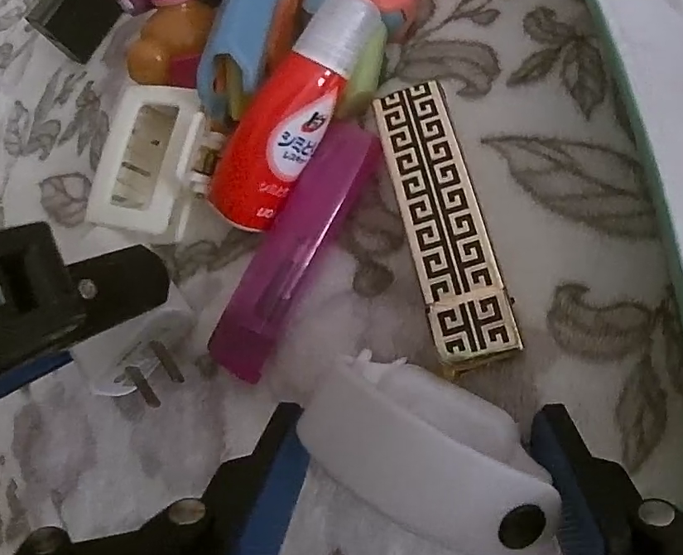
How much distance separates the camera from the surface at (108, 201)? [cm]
15.6 centimetres

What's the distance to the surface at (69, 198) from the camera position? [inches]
8.2 inches

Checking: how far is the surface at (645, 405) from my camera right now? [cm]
10.7 centimetres

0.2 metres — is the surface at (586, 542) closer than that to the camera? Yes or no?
yes

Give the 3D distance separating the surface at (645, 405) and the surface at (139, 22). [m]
0.270 metres

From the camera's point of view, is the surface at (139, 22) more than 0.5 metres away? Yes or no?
no

